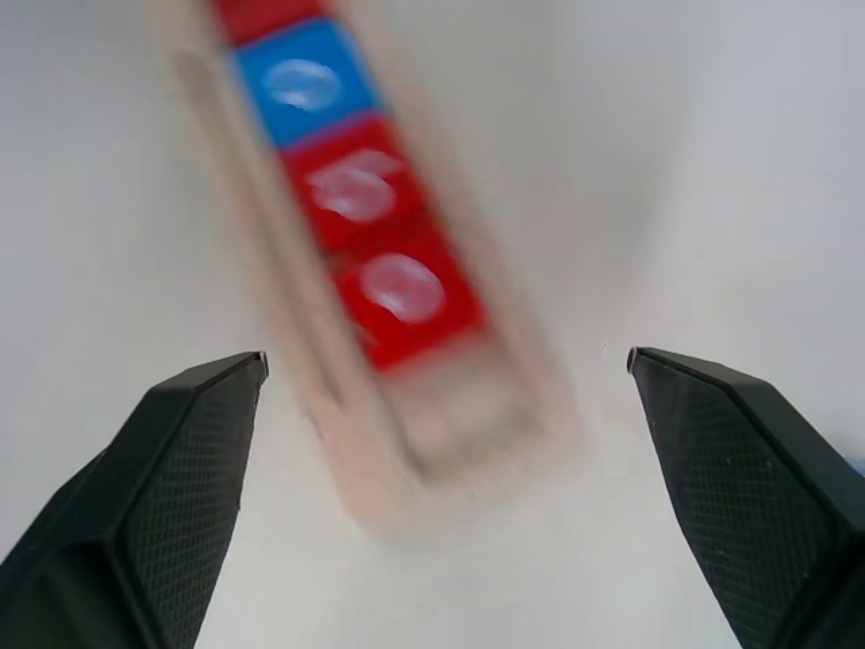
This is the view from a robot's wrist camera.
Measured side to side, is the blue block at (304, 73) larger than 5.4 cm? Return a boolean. false
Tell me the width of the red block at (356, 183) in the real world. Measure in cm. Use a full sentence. A gripper closing on the red block at (356, 183) needs an opening of about 3 cm.
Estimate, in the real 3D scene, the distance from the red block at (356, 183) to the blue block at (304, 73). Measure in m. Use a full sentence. In the real scene, the red block at (356, 183) and the blue block at (304, 73) are separated by 0.04 m, point to point.
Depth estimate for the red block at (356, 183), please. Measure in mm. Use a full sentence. The red block at (356, 183) is at a depth of 151 mm.
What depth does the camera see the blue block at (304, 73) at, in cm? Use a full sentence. Along the camera's viewing axis, the blue block at (304, 73) is 16 cm out.
